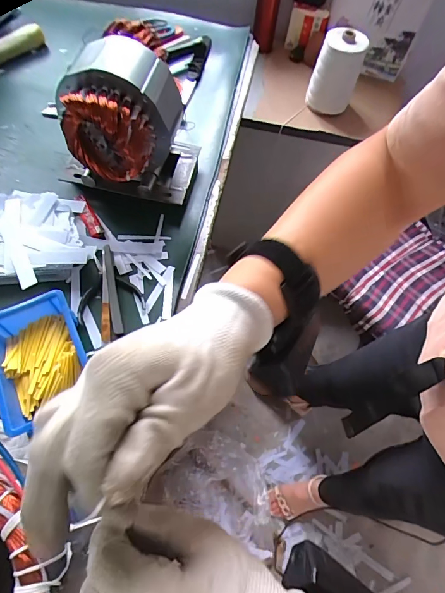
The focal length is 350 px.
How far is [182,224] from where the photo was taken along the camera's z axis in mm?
559

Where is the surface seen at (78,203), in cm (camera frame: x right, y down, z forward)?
(-22.5, -14.4, 54.9)

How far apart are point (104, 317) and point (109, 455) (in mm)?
342

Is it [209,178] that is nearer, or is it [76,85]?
[76,85]

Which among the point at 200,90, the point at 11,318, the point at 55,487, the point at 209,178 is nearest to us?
the point at 55,487

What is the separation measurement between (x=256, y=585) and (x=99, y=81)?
49.7 cm

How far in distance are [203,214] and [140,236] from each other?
110 millimetres

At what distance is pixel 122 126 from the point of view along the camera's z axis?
1.404 feet

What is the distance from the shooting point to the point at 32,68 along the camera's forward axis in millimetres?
737

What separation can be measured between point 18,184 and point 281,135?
0.698m

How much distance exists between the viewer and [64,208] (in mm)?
538

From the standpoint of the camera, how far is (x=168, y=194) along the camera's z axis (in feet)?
1.795

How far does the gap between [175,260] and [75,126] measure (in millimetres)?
214

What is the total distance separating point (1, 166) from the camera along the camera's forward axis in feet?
1.915

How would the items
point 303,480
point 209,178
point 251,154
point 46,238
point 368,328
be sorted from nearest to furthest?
point 46,238 → point 209,178 → point 368,328 → point 251,154 → point 303,480

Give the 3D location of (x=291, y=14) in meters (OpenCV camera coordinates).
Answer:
(0.243, -1.000, 1.249)

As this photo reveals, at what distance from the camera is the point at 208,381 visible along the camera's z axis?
0.162 meters

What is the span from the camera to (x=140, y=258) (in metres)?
0.517

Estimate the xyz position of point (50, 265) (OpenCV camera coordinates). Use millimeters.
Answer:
(-232, -42, 474)

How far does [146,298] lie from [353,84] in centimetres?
95.6

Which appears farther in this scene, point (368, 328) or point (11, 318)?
point (368, 328)

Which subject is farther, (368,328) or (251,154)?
(251,154)

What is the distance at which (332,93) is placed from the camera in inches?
40.05
